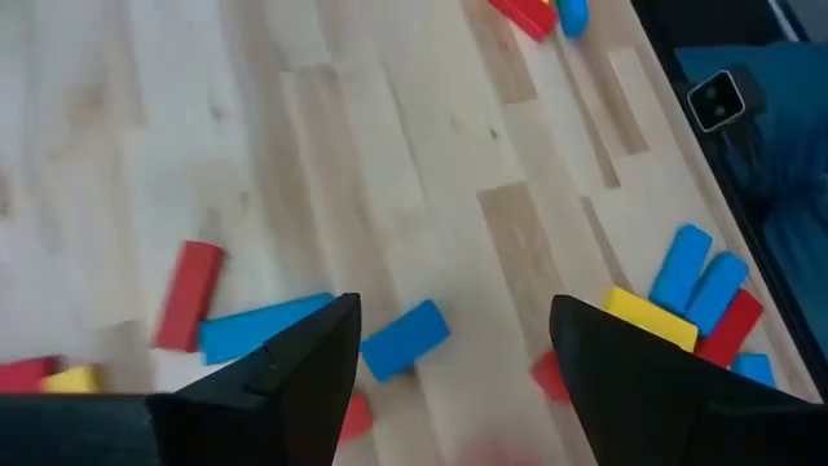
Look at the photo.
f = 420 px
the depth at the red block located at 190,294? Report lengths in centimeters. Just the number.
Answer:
28.7
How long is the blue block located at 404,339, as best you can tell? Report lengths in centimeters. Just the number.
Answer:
6.2
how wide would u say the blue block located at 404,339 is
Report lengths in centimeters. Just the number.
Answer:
3.0
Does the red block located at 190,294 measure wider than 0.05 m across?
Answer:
no
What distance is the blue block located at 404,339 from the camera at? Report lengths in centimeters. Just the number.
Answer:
28.6
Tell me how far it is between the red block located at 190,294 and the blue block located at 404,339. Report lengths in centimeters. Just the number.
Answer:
15.0
